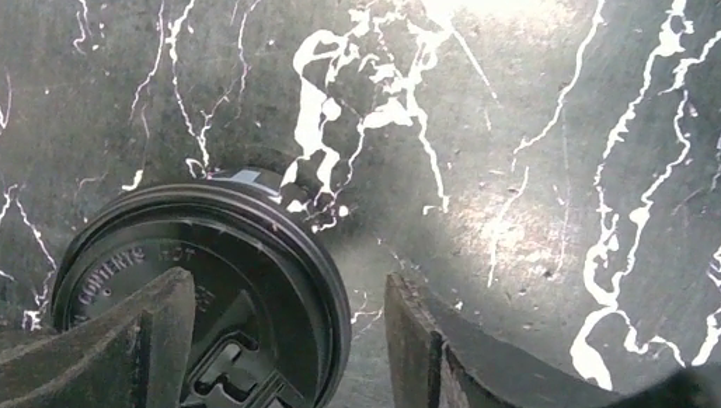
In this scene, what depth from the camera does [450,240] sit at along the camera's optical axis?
0.870 feet

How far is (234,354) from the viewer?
0.166m

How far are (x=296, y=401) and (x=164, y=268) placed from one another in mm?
53

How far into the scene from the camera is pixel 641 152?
0.254m

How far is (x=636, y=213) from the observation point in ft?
0.856

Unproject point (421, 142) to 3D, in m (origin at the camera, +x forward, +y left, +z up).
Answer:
(0.254, -0.025, 0.025)

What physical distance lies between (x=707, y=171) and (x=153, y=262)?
0.721 ft

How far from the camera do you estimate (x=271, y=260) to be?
158mm

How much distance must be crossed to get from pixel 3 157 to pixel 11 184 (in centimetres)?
1.2

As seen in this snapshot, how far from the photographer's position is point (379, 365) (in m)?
0.283

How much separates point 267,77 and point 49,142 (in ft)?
0.330

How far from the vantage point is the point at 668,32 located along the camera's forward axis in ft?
0.790

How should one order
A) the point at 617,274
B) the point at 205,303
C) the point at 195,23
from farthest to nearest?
the point at 617,274
the point at 195,23
the point at 205,303

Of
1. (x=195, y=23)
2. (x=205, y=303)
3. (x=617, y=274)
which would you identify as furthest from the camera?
(x=617, y=274)

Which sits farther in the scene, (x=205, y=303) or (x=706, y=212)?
(x=706, y=212)

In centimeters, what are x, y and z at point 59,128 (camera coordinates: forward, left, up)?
(25.4, 13.1, 3.3)

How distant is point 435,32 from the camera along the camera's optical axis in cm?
24.2

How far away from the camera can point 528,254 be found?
26.7 cm

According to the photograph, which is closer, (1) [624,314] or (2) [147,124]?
(2) [147,124]

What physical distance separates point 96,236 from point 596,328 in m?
0.216

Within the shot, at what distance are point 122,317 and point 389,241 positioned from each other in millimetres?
170

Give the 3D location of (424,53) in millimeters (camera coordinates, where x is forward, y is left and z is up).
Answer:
(244, -25, 59)

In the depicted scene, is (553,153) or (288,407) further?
(553,153)
